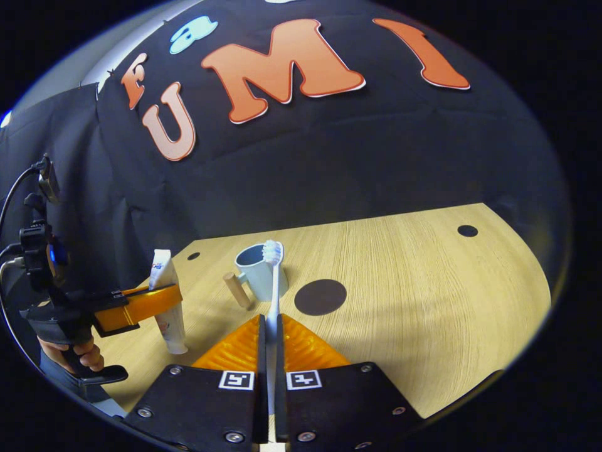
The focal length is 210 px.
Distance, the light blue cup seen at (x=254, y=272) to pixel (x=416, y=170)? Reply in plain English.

The vector from the light blue cup seen at (x=254, y=272) to pixel (x=416, y=170) has a length of 443 millimeters.

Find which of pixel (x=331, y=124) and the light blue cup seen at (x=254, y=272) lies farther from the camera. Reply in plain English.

Of the two, pixel (x=331, y=124) and the light blue cup seen at (x=254, y=272), the farther is pixel (x=331, y=124).

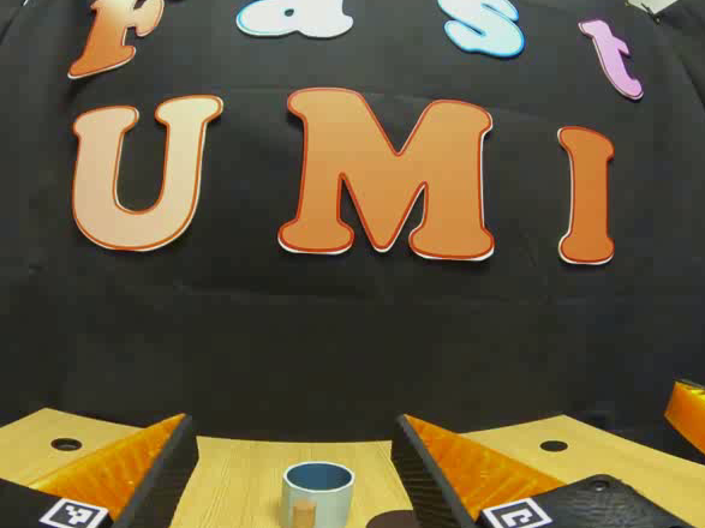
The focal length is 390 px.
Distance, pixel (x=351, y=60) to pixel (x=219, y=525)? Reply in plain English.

The vector from pixel (x=351, y=60) to pixel (x=219, y=525) has a length of 881 millimeters.

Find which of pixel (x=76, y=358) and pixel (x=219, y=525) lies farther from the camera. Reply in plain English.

Of the two, pixel (x=76, y=358) and pixel (x=219, y=525), the farther is pixel (x=76, y=358).

